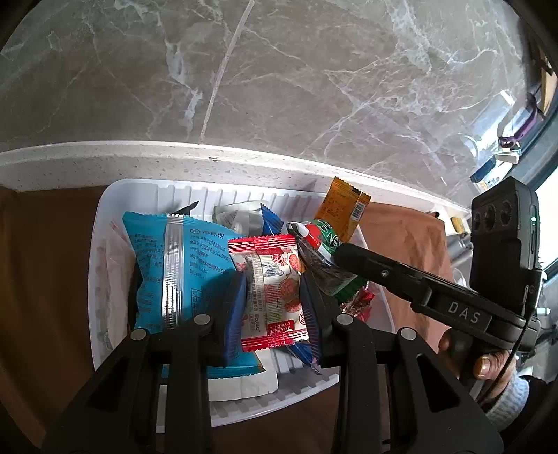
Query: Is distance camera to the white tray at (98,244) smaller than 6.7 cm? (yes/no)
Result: no
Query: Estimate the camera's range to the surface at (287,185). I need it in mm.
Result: 230 mm
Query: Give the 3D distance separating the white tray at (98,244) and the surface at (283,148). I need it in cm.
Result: 18.3 cm
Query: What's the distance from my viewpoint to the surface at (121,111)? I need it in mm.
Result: 115 mm
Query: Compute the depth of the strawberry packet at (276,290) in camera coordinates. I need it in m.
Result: 0.118 m
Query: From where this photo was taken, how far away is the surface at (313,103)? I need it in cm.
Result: 16.0 cm
